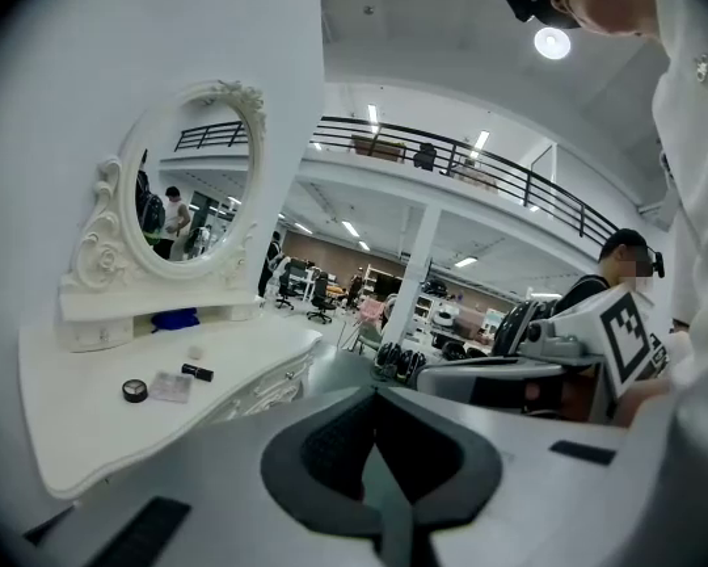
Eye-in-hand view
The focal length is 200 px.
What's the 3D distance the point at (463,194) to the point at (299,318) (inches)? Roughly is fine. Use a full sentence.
The distance from the point at (463,194) to the point at (299,318) is 161 in.
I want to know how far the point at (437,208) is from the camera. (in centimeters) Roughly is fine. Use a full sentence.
In camera coordinates, the point at (437,208) has a depth of 267 cm.
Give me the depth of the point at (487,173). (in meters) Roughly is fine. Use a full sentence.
Along the camera's viewing axis, the point at (487,173) is 2.72 m out.
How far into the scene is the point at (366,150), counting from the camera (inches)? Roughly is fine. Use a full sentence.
From where the picture was taken, the point at (366,150) is about 124 in away.
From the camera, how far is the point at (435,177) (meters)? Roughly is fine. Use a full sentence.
From the viewpoint of this photo, the point at (435,177) is 2.62 m away.
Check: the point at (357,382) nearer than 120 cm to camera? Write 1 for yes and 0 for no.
0
